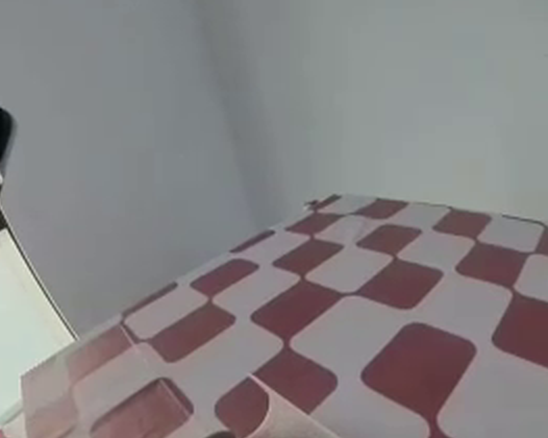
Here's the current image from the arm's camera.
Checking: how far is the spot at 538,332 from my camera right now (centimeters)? Roughly 19.6 centimetres
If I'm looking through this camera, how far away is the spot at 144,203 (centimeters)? Roughly 127.7 centimetres
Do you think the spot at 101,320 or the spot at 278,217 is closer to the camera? The spot at 101,320
